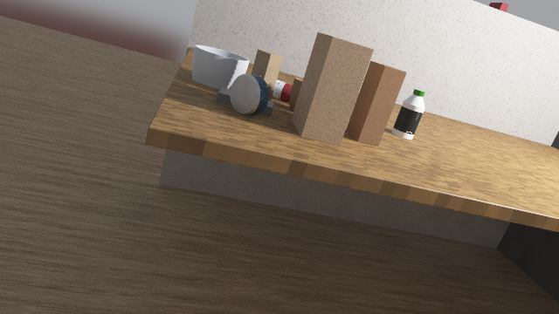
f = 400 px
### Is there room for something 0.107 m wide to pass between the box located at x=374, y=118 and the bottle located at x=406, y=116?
Yes

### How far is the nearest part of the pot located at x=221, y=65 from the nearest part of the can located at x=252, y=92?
Roughly 0.156 m

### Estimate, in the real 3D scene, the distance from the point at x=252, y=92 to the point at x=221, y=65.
Roughly 0.230 m

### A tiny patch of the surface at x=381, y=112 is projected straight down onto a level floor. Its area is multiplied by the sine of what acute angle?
Roughly 0 degrees

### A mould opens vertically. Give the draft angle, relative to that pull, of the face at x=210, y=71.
Roughly 8 degrees

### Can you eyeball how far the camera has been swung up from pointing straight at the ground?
Roughly 72 degrees

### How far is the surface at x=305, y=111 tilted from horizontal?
Roughly 89 degrees

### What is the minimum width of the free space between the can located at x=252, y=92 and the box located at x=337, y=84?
Roughly 0.075 m

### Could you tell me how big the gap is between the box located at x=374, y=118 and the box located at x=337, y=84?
Roughly 0.058 m

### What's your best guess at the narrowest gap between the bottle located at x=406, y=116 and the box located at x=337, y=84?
Roughly 0.286 m

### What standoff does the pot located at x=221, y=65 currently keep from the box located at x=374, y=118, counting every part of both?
Roughly 0.299 m

